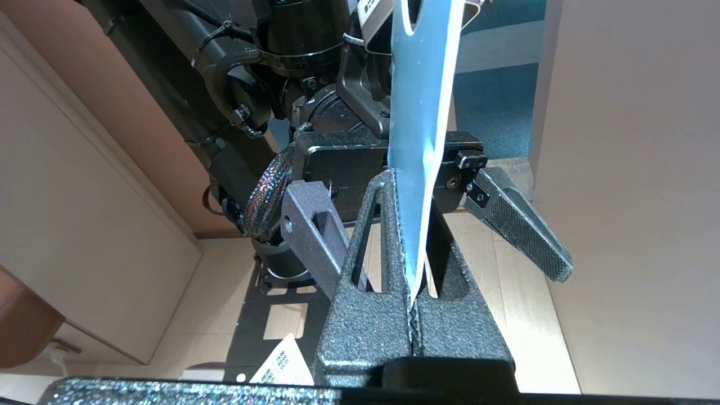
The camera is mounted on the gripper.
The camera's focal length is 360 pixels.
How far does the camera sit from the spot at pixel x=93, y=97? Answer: 93.1 centimeters
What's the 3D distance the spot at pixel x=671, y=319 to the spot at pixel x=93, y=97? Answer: 125.3 centimeters
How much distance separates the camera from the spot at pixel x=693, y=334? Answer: 40.9 centimeters
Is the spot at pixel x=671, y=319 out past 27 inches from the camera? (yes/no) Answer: no
